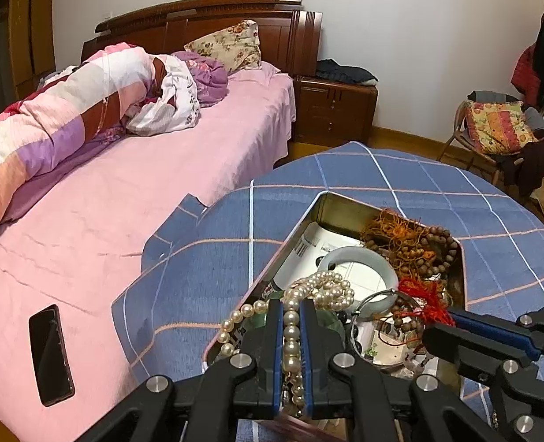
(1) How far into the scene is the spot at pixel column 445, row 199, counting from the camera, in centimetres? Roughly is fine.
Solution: Roughly 33 centimetres
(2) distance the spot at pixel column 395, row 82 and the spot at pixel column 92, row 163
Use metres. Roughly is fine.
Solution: Roughly 2.03 metres
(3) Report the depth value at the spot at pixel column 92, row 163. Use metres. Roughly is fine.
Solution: Roughly 0.69 metres
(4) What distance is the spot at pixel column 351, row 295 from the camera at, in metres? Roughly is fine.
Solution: Roughly 0.14 metres
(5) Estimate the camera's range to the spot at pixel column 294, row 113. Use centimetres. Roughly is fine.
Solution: Roughly 160 centimetres
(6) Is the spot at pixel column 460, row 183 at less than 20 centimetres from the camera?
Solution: No
